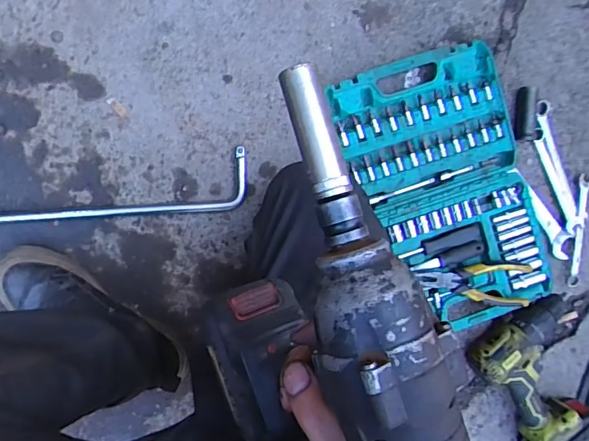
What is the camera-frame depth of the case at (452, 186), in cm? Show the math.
Edges: (405, 57), (483, 322)
Physical size across the view ~ 39.3 cm
Apparent size = sqrt((483 - 405)**2 + (322 - 57)**2) = 276 px
Focal length ~ 470 px
Depth = focal length * physical size / apparent size = 470 * 39.3 / 276 = 66.9 cm
